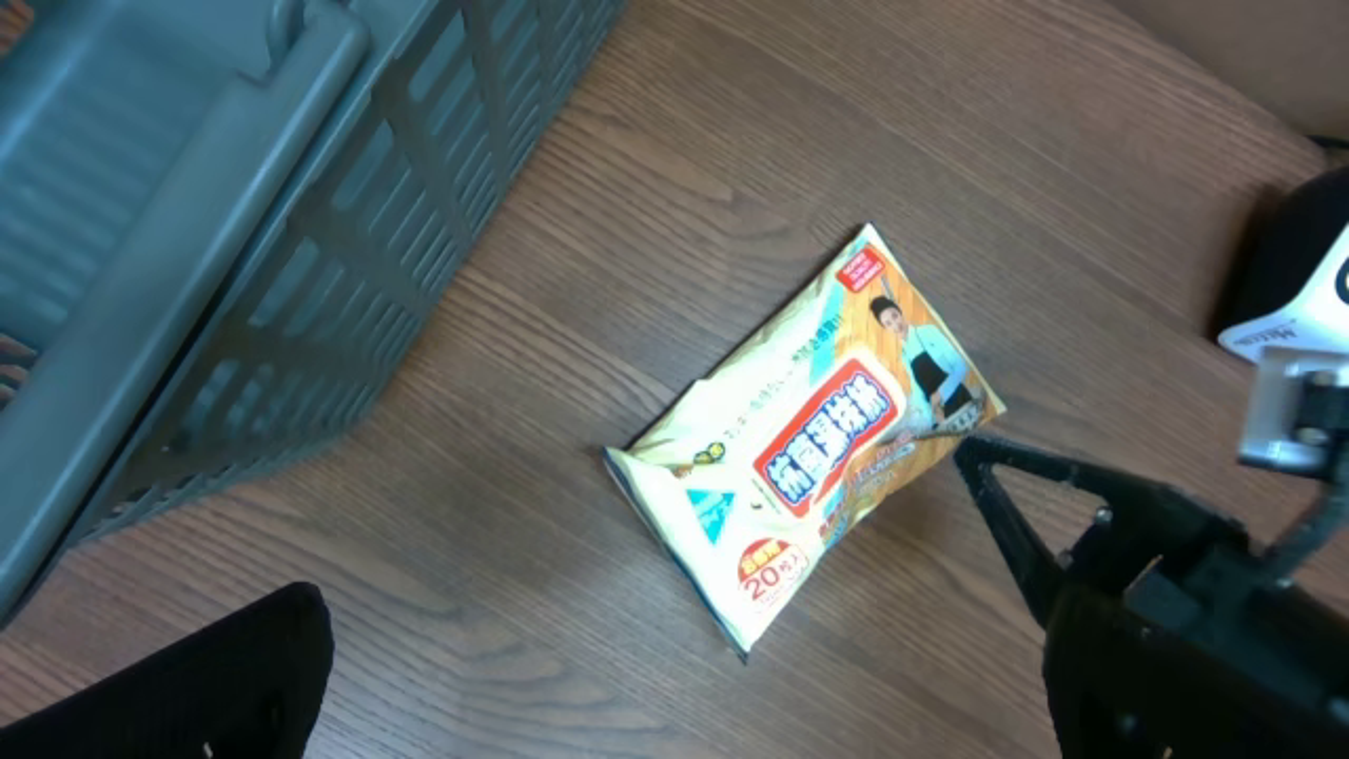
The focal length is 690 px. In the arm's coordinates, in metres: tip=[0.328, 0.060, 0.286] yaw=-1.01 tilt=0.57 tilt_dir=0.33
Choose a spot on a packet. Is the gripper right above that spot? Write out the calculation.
Packet: pixel (839, 401)
Spot straight below the gripper: (598, 494)
Gap right in the picture: about 0.130 m
Gap up in the picture: about 0.052 m
Picture right, in the arm's axes = (cos(yaw), sin(yaw)) = (cos(-1.01), sin(-1.01)) = (0.532, -0.847)
Picture up, in the arm's axes = (-sin(yaw), cos(yaw)) = (0.847, 0.532)
Move = gap right * picture right + gap up * picture up = 0.130 * (0.532, -0.847) + 0.052 * (0.847, 0.532) = (0.113, -0.082) m
New position = tip + move = (0.328, 0.060) + (0.113, -0.082) = (0.441, -0.022) m
Length of the move = sqrt(0.113^2 + (-0.082)^2) = 0.140 m
Lined up (within 0.02 m)? 0.140 >= 0.02, so no
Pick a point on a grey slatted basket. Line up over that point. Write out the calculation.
Grey slatted basket: pixel (275, 190)
Spot straight below the gripper: (598, 494)
Gap right in the picture: about -0.073 m
Gap up in the picture: about 0.075 m
Picture right, in the arm's axes = (cos(yaw), sin(yaw)) = (cos(-1.01), sin(-1.01)) = (0.532, -0.847)
Picture up, in the arm's axes = (-sin(yaw), cos(yaw)) = (0.847, 0.532)
Move = gap right * picture right + gap up * picture up = -0.073 * (0.532, -0.847) + 0.075 * (0.847, 0.532) = (0.025, 0.102) m
New position = tip + move = (0.328, 0.060) + (0.025, 0.102) = (0.353, 0.162) m
Length of the move = sqrt(0.025^2 + 0.102^2) = 0.105 m
Lined up before moving (within 0.02 m)? 0.105 >= 0.02, so no
